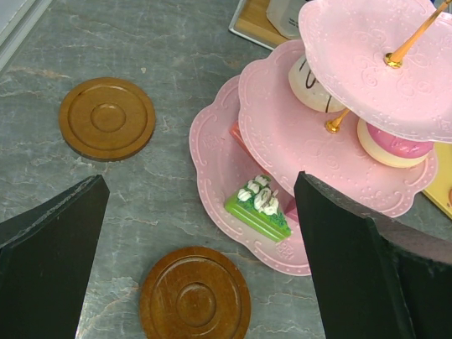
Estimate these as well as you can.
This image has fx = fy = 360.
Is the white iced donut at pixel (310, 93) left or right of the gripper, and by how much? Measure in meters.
0.107 right
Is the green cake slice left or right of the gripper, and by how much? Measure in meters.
0.070 right
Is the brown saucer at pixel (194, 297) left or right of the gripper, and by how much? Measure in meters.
0.007 left
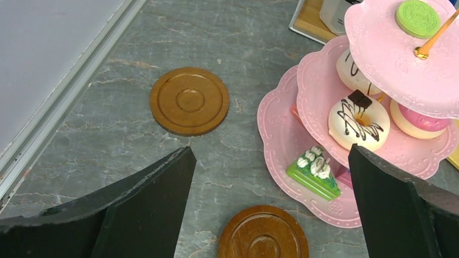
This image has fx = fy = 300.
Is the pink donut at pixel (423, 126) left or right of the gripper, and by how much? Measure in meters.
0.169 right
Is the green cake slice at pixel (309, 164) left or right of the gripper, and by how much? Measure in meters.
0.047 right
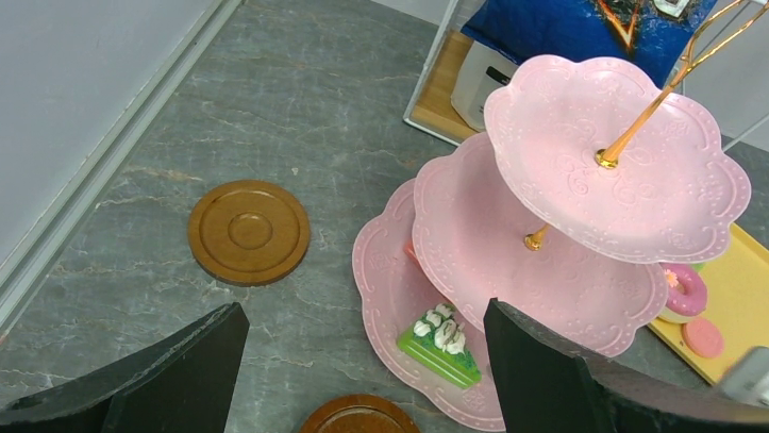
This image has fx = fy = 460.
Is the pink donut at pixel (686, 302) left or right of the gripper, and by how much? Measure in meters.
0.322 right
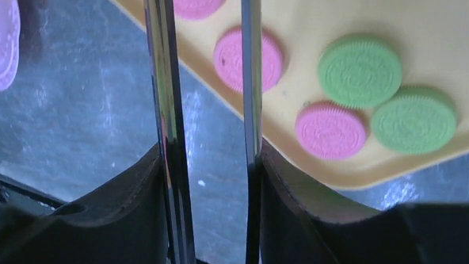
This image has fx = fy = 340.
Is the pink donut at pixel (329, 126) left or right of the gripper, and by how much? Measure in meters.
0.074 right
